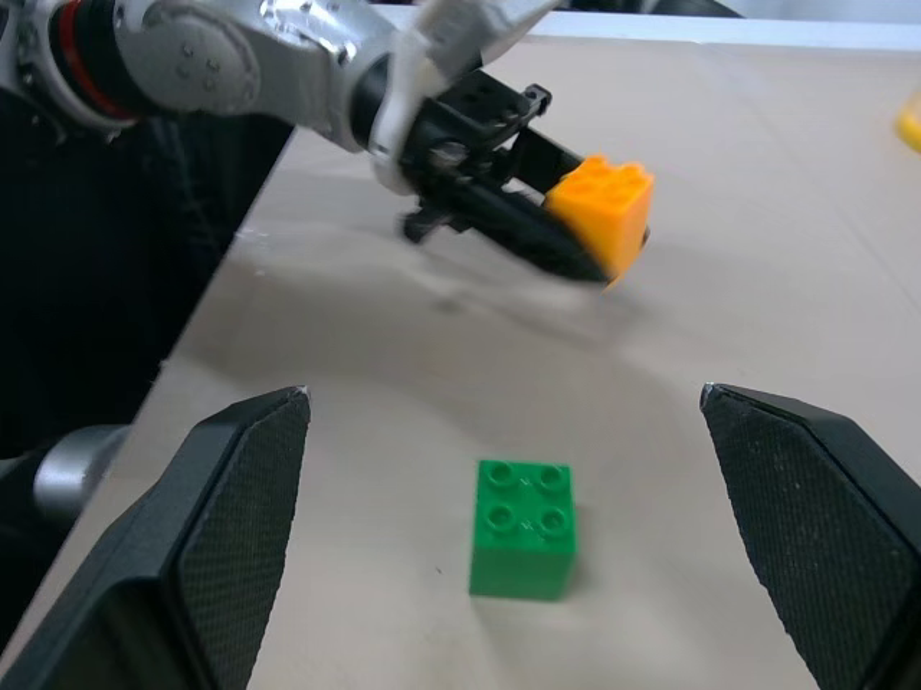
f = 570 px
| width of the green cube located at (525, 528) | 0.03 m |
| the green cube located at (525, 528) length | 0.05 m |
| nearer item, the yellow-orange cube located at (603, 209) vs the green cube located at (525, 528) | The green cube |
